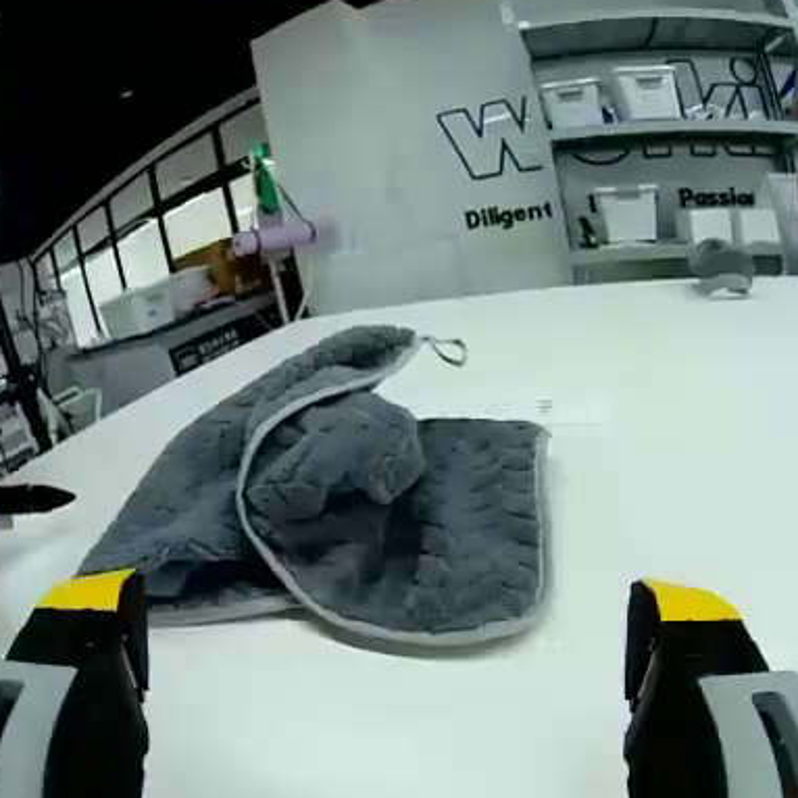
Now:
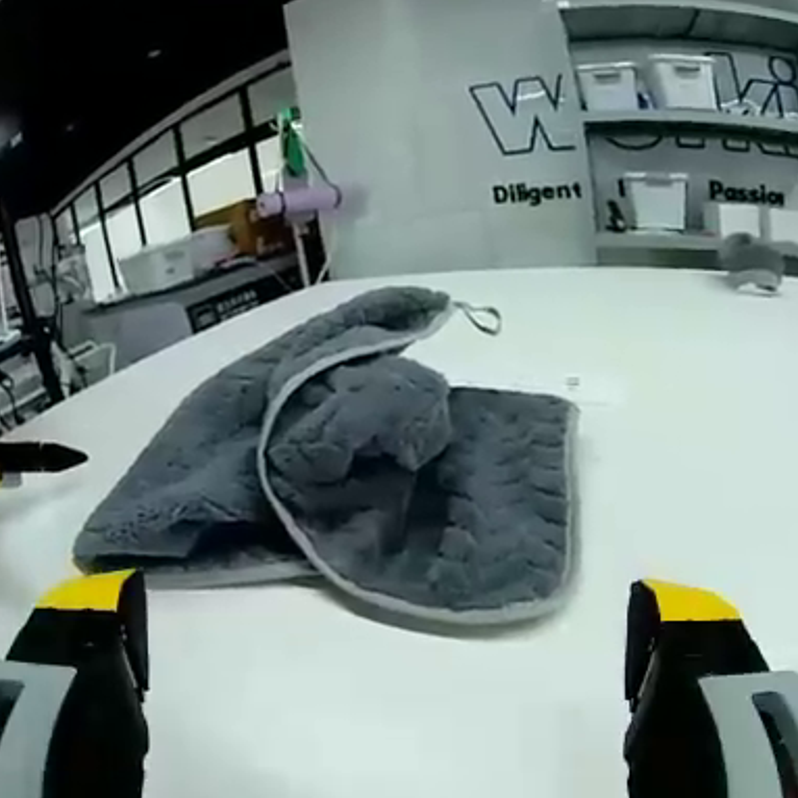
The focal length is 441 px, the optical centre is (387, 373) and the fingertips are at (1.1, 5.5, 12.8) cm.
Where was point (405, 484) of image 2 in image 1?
[378, 517]
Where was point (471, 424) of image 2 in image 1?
[442, 454]
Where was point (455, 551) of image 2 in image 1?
[430, 577]
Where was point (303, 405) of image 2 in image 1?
[278, 445]
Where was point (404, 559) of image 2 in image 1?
[384, 587]
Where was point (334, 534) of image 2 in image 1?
[314, 568]
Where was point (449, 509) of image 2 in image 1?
[422, 538]
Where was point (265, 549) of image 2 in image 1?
[250, 584]
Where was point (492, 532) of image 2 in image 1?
[465, 557]
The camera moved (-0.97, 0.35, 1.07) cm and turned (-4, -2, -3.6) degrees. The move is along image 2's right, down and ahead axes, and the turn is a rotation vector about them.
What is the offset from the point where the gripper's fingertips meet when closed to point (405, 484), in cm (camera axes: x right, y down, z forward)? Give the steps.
Match in image 1: (378, 517)
Lens distortion: too large to triangulate
Depth by eye ≈ 21.7 cm
Right of the camera = (x - centre x) * depth / focal length = (405 - 387) * 21.7 / 441 = 0.9 cm
Down from the camera = (y - centre y) * depth / focal length = (484 - 373) * 21.7 / 441 = 5.5 cm
Offset = (right, down, depth) - fingertips = (0.9, 5.5, 21.7) - (1.1, 5.5, 12.8) = (-0.2, 0.0, 8.9) cm
Would the fingertips close on that exact spot? no
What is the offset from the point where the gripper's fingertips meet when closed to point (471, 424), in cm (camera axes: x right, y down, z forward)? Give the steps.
Match in image 1: (442, 454)
Lens distortion: too large to triangulate
Depth by eye ≈ 28.3 cm
Right of the camera = (x - centre x) * depth / focal length = (471 - 387) * 28.3 / 441 = 5.4 cm
Down from the camera = (y - centre y) * depth / focal length = (424 - 373) * 28.3 / 441 = 3.3 cm
Offset = (right, down, depth) - fingertips = (5.4, 3.3, 28.3) - (1.1, 5.5, 12.8) = (4.3, -2.2, 15.5) cm
Would the fingertips close on that exact spot? no
